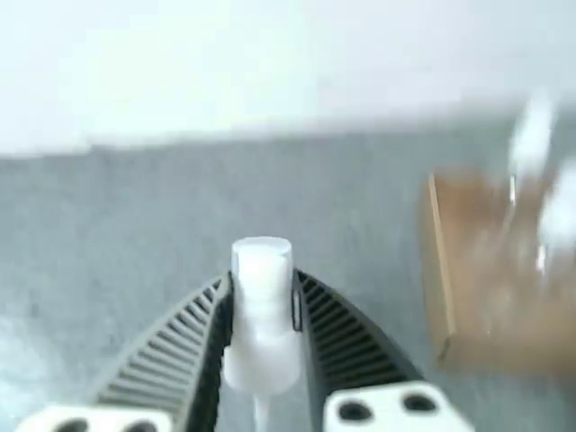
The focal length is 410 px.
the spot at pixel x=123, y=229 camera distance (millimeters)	421
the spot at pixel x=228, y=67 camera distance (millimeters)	438
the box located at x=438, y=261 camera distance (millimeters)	320
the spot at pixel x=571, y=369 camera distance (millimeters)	277
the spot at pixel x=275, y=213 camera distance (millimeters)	424
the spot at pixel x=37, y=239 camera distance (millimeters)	418
